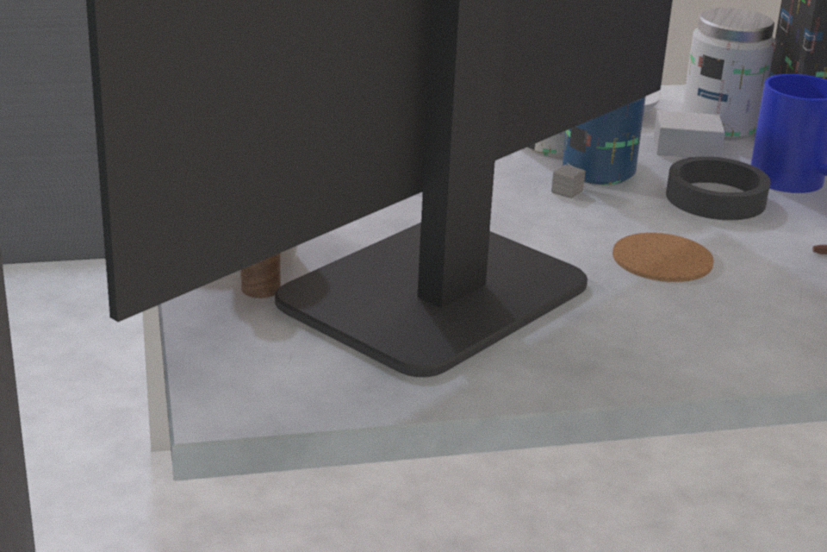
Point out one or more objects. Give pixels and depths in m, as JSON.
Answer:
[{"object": "coaster", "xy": [662, 257], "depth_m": 1.139}]

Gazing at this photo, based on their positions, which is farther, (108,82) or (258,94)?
(258,94)

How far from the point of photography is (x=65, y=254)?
2.58 m

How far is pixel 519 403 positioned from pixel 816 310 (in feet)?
0.96

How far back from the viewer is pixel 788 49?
4.504ft

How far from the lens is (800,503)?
200.3 cm

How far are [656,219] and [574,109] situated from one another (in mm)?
151

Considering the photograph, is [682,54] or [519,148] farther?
[682,54]

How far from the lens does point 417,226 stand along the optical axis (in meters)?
1.16

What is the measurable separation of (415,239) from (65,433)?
1128 mm

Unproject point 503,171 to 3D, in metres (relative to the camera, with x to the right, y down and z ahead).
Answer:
(0.088, -0.102, 1.300)

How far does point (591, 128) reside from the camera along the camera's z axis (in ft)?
4.10

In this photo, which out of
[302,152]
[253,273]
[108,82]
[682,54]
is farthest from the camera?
[682,54]

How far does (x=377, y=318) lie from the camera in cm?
101.3

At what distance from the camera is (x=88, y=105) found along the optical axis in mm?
2454

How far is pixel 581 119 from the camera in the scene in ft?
3.75

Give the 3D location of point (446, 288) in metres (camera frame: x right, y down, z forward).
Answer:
(0.026, 0.010, 1.027)

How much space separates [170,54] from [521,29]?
348mm
